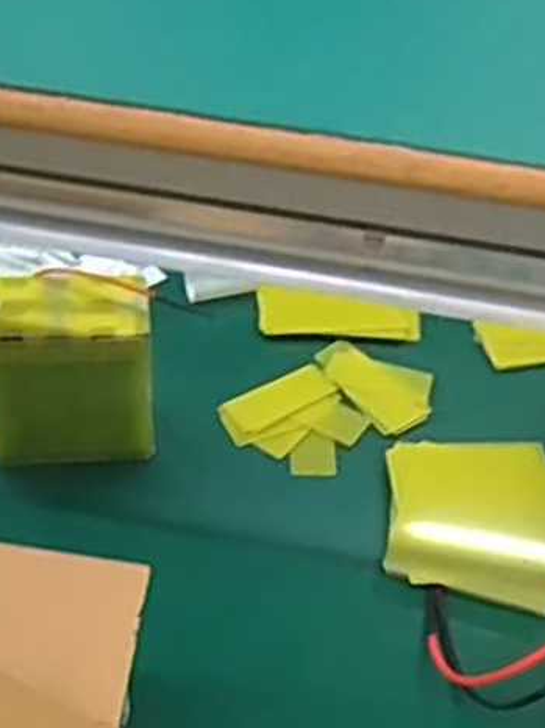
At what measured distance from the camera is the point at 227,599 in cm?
77.4

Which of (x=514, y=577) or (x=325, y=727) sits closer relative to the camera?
(x=325, y=727)

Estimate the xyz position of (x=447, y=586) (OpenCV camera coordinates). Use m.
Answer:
(0.136, 0.172, 0.790)

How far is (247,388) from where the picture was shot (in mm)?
940

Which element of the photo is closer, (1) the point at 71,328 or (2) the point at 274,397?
(1) the point at 71,328

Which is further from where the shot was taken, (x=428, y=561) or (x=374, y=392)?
(x=374, y=392)

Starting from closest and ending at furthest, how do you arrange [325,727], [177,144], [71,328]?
[177,144]
[325,727]
[71,328]

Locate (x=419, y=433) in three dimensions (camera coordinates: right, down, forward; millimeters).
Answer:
(129, 62, 910)

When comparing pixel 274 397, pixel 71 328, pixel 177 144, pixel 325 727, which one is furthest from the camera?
pixel 274 397

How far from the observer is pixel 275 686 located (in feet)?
2.365

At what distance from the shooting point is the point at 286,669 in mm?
732

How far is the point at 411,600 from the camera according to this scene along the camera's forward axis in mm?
783

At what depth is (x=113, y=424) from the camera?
0.854 meters

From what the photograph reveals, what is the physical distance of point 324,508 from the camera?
84.9 cm

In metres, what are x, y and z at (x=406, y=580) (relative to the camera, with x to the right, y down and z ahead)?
(0.105, 0.168, 0.791)

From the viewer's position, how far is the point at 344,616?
770 mm

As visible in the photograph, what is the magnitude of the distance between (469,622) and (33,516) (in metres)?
0.354

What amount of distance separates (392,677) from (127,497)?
261 mm

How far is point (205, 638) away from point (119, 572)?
18.6 cm

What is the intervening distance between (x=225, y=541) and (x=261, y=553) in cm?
3.1

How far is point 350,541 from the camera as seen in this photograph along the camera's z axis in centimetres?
82.1

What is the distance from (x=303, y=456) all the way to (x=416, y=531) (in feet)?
0.407

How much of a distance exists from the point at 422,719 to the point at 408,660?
1.89 inches
